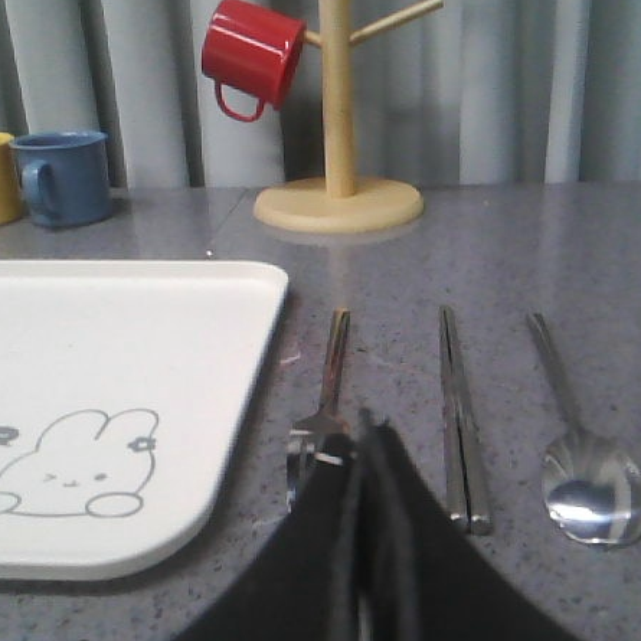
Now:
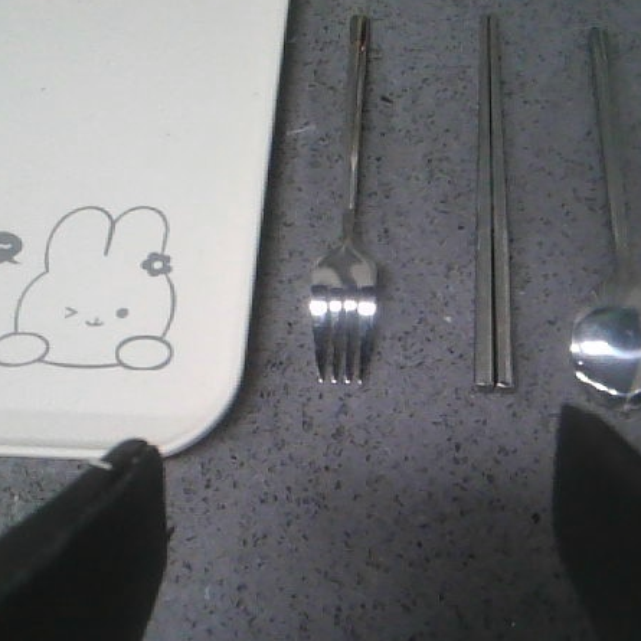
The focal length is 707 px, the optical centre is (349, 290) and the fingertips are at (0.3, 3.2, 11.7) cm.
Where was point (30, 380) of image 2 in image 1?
out of view
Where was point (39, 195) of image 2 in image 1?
[45, 404]
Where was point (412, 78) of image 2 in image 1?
[384, 339]
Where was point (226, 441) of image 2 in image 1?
[185, 577]
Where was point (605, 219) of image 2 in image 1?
[560, 415]
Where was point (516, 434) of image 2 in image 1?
[496, 566]
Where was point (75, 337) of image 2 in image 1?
[49, 495]
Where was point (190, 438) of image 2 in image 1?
[137, 564]
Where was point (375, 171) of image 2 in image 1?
[351, 388]
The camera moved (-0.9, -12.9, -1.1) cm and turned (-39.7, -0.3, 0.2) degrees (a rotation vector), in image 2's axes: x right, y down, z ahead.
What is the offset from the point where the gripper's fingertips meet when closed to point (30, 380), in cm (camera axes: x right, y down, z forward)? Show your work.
In image 1: out of view, so can't triangulate
Depth ≈ 25.8 cm
Right of the camera = (x - centre x) · depth / focal length = (30 - 349) · 25.8 / 707 = -11.6 cm
Down from the camera = (y - centre y) · depth / focal length = (380 - 290) · 25.8 / 707 = 3.3 cm
From the fingertips = (right, down, depth) - fingertips = (-11.6, 3.3, 25.8) - (0.3, 3.2, 11.7) = (-11.9, 0.1, 14.1) cm
Would the fingertips close on that exact spot? no
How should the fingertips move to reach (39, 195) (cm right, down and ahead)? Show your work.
In image 1: (45, 404)
Lens distortion: small
Without the rotation = (45, 404) rotated by (39.7, 0.3, -0.2) degrees = (5, -125)
Parallax in y = -125 - 195 = -320 px
Pixels from centre = -125 - 290 = -415 px
Depth = (focal length · move down - pixels from centre · move ahead) / parallax = (707 · (-12.9) - (-415) · (-1.1)) / (-320) = (-9120.3 - 456.5) / (-320) = -9576.8 / (-320) = 29.9 cm
Right of the camera = (x - centre x) · depth / focal length = (39 - 349) · 29.9 / 707 = -13.1 cm
Down from the camera = (y - centre y) · depth / focal length = (195 - 290) · 29.9 / 707 = -4.0 cm
From the fingertips = (right, down, depth) - fingertips = (-13.1, -4.0, 29.9) - (0.3, 3.2, 11.7) = (-13.4, -7.2, 18.2) cm
Would the fingertips close on that exact spot? no
